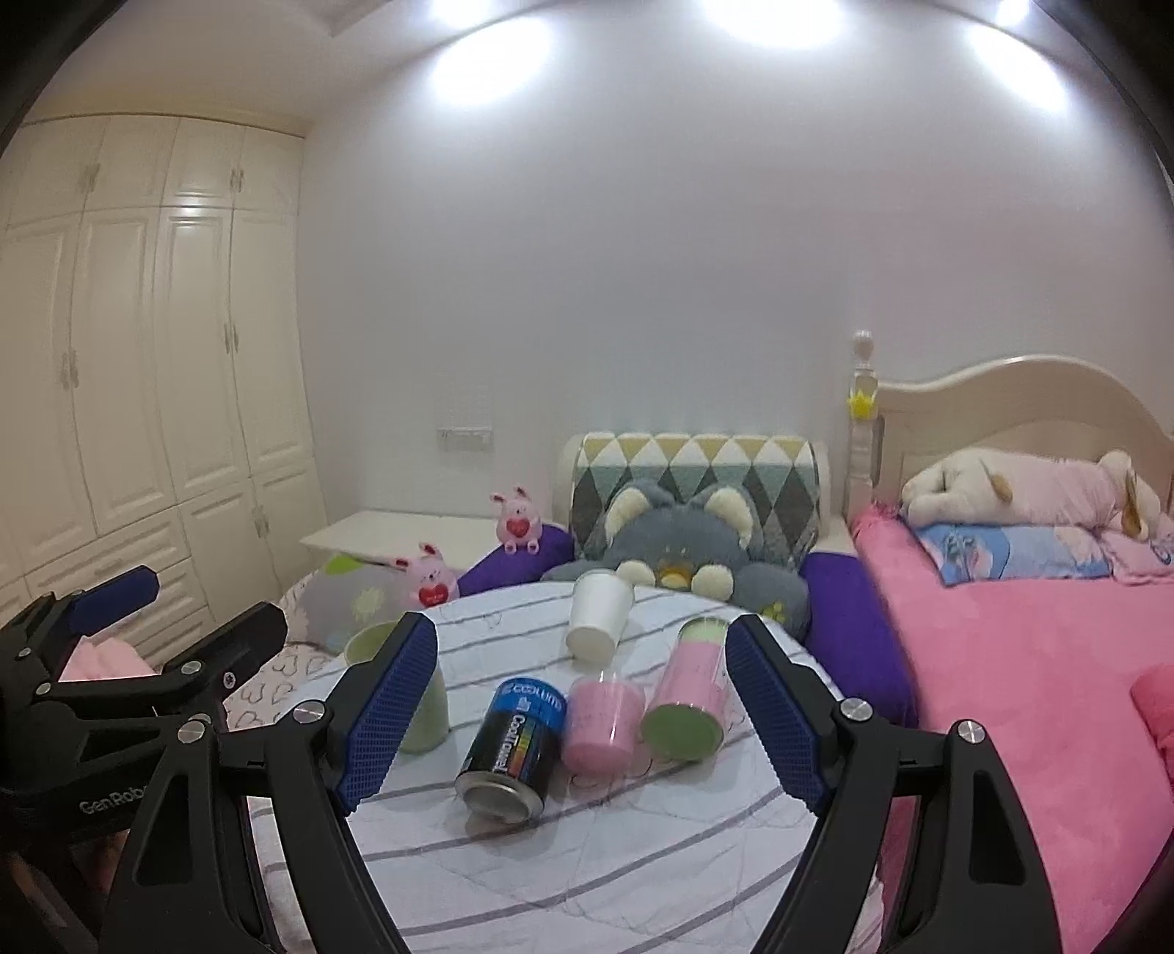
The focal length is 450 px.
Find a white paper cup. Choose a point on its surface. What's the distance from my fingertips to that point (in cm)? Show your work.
Where the fingertips would meet: at (583, 626), depth ≈ 12.9 cm
White paper cup: at (599, 624), depth ≈ 44.9 cm
Forward = object depth - fingertip depth = 44.9 - 12.9 = 32.0 cm
Right of the fingertips ≈ 1.9 cm
Down from the fingertips ≈ 8.8 cm
Total distance = sqrt(forward^2 + right^2 + down^2) = sqrt(32.0^2 + 1.9^2 + 8.8^2) = 33.2 cm
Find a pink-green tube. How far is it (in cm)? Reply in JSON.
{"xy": [690, 698], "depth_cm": 31.0}
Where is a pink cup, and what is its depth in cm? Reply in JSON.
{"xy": [602, 723], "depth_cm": 30.8}
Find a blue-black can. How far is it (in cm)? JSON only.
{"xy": [514, 745], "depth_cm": 28.4}
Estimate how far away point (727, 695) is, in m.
0.328
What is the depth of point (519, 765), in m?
0.268
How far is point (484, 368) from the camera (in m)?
1.465
